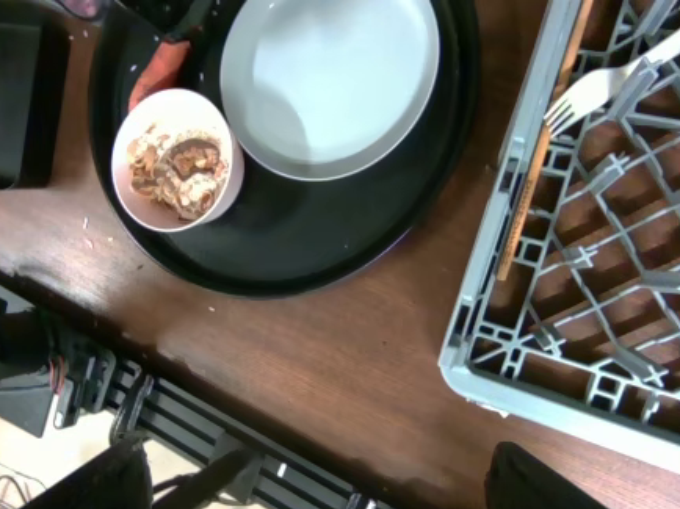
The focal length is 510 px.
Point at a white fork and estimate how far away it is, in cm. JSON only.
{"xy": [594, 88], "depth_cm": 33.0}
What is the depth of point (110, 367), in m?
0.485
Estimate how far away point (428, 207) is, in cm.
38.7
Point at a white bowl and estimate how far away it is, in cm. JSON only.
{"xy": [177, 110], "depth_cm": 43.9}
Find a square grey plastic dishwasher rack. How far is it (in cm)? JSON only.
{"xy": [636, 343], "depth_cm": 35.4}
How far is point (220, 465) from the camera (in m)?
0.416
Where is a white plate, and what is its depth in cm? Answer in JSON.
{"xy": [331, 61], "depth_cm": 42.6}
